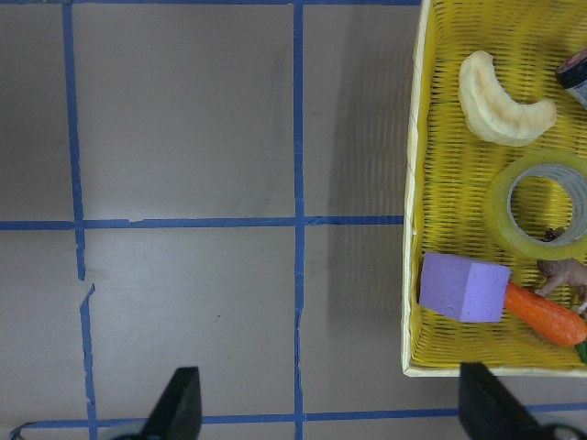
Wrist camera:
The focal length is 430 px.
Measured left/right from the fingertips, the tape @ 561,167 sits 25.1 centimetres right.
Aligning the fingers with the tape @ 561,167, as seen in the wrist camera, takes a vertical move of 8.4 centimetres up.
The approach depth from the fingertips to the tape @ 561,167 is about 27.5 centimetres.
